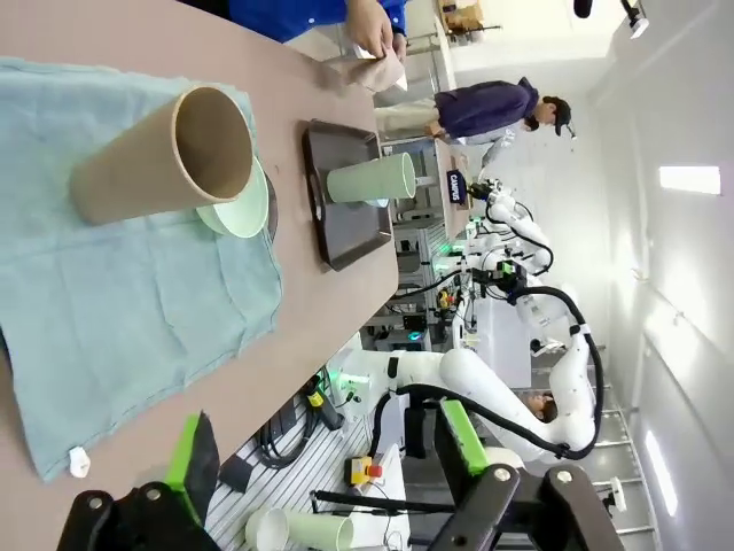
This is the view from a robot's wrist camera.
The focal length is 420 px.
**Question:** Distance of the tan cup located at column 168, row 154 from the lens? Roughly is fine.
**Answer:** 238 mm

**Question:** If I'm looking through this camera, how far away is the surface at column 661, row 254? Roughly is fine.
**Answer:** 2809 mm

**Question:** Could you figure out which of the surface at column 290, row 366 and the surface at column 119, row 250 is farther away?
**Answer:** the surface at column 290, row 366

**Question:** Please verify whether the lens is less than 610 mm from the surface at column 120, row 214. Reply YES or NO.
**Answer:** YES

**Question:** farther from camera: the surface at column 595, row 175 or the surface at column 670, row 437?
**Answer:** the surface at column 595, row 175

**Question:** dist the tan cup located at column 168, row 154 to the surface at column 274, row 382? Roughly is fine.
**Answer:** 437 mm

